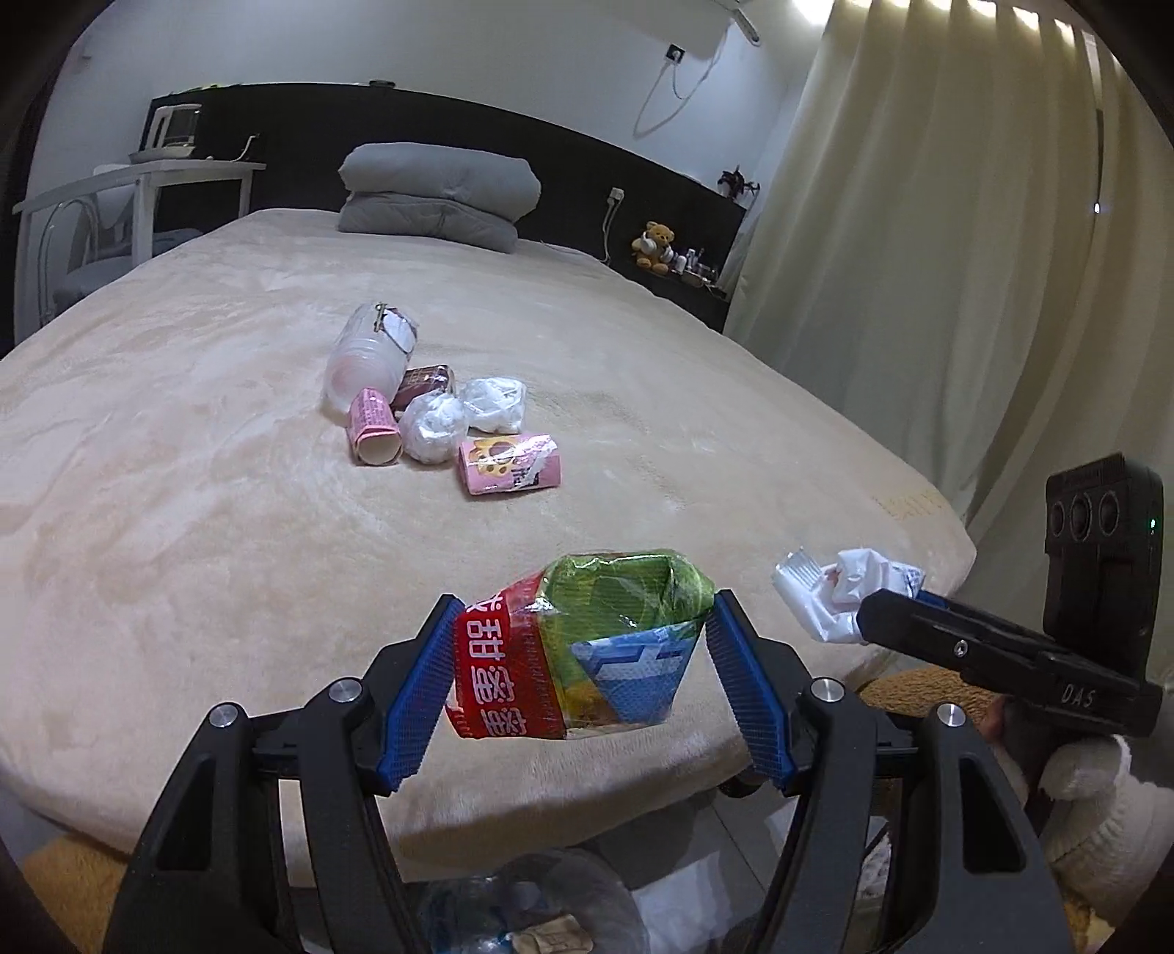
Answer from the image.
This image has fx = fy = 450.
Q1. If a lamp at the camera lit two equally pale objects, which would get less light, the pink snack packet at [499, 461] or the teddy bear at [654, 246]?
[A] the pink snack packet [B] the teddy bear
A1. [B] the teddy bear

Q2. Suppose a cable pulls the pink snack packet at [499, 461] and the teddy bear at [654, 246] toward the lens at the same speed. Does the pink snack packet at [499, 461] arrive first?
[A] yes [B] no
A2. [A] yes

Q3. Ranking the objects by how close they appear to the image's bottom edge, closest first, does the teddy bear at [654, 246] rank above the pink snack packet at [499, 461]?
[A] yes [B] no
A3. [B] no

